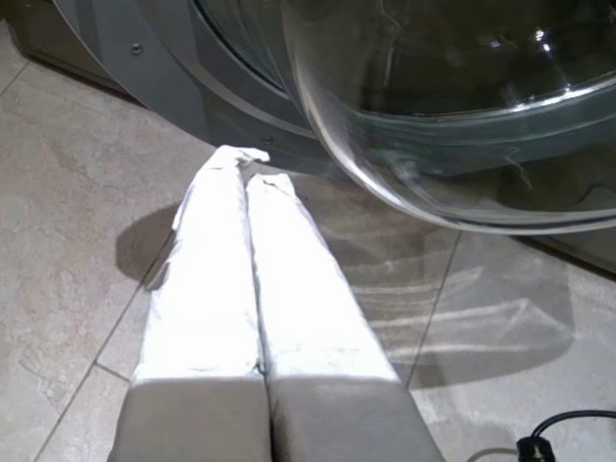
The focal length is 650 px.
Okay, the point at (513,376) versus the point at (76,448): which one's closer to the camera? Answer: the point at (76,448)
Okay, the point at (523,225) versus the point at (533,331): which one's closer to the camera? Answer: the point at (523,225)
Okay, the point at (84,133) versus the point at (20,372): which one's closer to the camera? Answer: the point at (20,372)
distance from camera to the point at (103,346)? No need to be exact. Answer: ~762 mm
